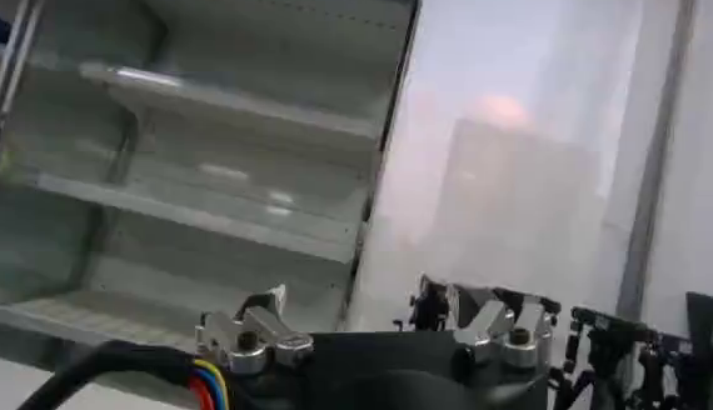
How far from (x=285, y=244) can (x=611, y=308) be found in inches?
54.26

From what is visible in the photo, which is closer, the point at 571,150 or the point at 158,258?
the point at 158,258

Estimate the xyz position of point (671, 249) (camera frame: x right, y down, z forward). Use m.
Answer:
(1.279, 0.181, 1.655)

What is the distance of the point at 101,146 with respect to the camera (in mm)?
1391

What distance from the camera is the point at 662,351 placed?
110.9cm

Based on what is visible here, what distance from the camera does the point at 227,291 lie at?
1.443 metres

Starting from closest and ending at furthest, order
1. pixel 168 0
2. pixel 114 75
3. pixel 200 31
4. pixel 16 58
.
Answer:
pixel 16 58, pixel 114 75, pixel 168 0, pixel 200 31

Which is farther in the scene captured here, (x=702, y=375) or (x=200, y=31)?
(x=200, y=31)

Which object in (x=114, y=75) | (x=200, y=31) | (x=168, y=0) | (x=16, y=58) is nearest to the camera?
(x=16, y=58)

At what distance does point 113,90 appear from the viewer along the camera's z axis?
1.320 m

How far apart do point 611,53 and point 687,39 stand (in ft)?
1.006

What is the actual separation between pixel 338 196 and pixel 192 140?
578mm

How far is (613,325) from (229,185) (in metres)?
1.306

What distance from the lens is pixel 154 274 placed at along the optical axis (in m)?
1.458

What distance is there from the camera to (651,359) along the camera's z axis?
1.051 metres

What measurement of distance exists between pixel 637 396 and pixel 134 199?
144.3cm

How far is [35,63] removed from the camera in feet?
3.556

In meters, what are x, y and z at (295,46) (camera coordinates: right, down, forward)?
(-0.222, -0.578, 1.522)

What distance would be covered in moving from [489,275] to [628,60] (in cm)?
107.5

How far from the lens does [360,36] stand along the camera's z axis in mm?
1346

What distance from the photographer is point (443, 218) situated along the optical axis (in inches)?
65.05

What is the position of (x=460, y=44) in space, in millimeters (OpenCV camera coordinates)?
(435, -668, 1725)
